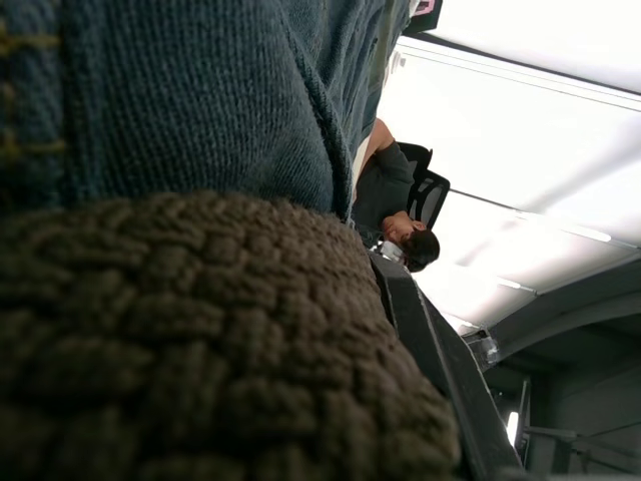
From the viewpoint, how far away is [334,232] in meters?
0.08

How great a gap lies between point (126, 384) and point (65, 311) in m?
0.01

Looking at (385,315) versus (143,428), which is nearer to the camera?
(143,428)

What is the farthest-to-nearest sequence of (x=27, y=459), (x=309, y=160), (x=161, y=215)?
(x=309, y=160)
(x=161, y=215)
(x=27, y=459)

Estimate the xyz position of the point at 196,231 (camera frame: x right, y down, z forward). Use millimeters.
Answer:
(-19, -1, 62)

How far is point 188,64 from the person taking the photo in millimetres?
61

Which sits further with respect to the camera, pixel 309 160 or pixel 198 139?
pixel 309 160

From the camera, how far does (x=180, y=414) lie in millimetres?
47

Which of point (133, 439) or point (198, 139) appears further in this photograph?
point (198, 139)

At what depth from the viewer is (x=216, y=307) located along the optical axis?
0.180 feet

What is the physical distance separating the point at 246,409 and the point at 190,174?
0.132ft

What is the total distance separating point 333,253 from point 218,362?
3.0cm

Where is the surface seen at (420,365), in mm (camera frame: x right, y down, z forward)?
(17, 21, 67)

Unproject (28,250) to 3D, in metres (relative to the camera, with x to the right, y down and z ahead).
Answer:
(-0.041, 0.001, 0.055)

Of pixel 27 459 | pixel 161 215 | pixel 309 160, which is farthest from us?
pixel 309 160

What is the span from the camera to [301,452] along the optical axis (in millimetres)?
48

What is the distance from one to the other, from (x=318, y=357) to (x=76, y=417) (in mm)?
30

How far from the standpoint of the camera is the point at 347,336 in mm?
61

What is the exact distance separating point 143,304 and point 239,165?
0.101 ft

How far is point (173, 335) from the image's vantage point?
0.05 m

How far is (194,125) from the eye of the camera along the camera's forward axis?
65mm

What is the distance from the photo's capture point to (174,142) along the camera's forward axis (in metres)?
0.07
